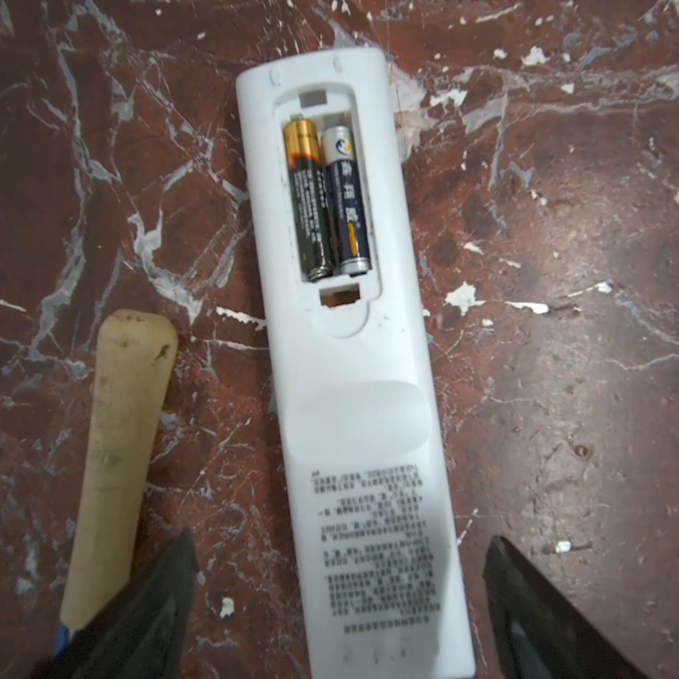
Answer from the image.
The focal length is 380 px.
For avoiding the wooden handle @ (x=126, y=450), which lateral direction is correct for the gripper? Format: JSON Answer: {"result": "right"}
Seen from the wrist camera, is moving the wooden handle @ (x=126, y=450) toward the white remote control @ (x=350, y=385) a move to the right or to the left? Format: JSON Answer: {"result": "right"}
